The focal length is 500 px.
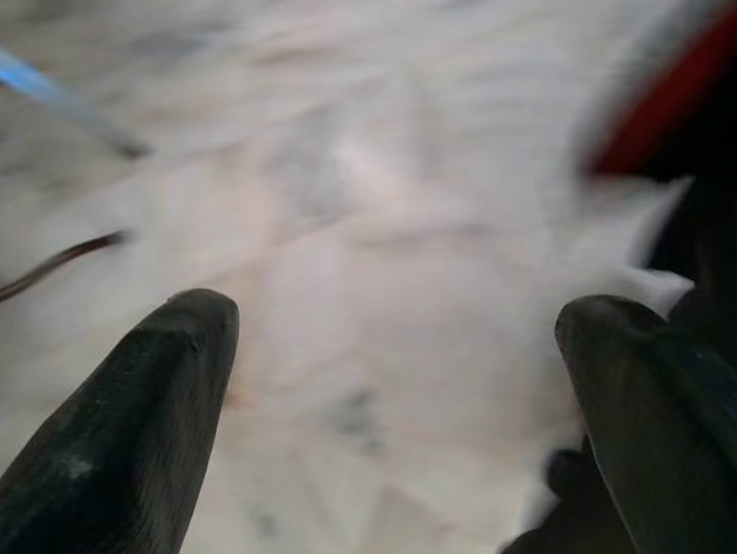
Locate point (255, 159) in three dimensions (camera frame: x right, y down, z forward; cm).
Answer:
(-19.5, -20.2, 85.5)

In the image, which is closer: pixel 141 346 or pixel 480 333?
pixel 141 346

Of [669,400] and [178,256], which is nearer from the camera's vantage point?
[669,400]

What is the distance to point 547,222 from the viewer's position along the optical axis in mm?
804

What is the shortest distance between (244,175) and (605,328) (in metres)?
0.83

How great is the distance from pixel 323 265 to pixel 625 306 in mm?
732

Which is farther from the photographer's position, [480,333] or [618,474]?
[480,333]

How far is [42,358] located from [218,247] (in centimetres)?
35.0

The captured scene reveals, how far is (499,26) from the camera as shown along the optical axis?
860 mm

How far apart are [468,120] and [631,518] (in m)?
0.83

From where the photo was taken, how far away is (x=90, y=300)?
0.83 metres

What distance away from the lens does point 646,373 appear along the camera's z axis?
2.79 inches

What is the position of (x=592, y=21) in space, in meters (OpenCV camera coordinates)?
(0.379, -0.433, 0.842)

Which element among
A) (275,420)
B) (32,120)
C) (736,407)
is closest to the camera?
(736,407)

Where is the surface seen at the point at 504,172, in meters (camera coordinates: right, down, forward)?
(0.223, -0.172, 0.817)

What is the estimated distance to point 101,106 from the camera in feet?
3.02

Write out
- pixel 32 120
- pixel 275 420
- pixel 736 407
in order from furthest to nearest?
pixel 32 120, pixel 275 420, pixel 736 407

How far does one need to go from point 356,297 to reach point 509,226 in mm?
274

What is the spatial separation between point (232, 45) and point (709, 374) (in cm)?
100.5

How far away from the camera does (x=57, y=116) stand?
0.94m

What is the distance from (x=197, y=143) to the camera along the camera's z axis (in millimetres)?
873

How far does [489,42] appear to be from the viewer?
856mm

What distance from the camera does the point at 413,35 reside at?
34.50 inches
